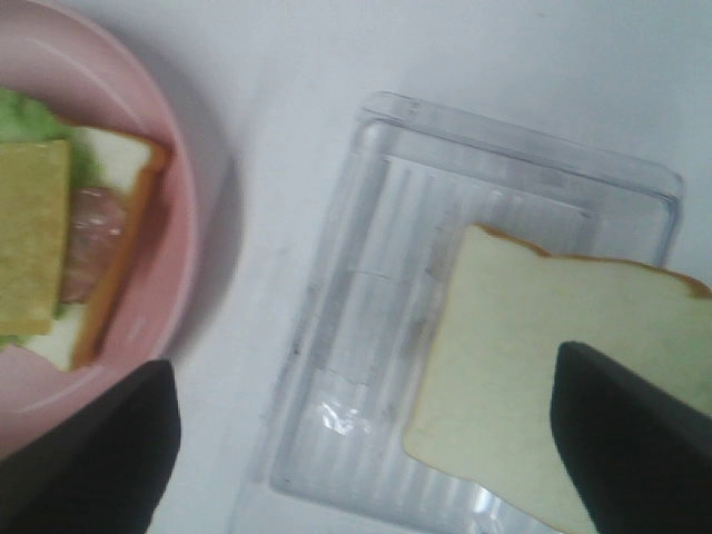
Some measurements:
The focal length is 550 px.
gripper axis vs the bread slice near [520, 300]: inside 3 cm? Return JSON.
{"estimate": false}
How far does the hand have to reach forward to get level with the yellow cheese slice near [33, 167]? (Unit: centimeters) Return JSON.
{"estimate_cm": 13.0}
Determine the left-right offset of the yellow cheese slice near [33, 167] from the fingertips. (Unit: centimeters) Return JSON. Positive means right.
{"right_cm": -13.1}
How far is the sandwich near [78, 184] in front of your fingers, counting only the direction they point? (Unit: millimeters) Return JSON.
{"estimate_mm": 129}
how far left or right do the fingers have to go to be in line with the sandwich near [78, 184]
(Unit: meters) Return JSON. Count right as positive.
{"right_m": -0.113}
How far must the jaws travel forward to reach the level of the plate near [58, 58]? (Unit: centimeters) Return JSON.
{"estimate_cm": 16.8}
